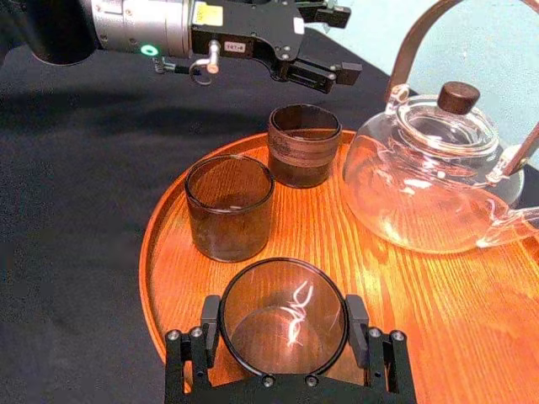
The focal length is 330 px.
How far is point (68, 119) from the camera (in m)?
0.417
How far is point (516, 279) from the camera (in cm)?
26.7
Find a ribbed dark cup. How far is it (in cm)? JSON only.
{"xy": [303, 146], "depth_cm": 29.8}
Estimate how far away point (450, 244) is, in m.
0.260
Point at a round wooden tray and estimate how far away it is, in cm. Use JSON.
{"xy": [438, 295], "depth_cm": 25.3}
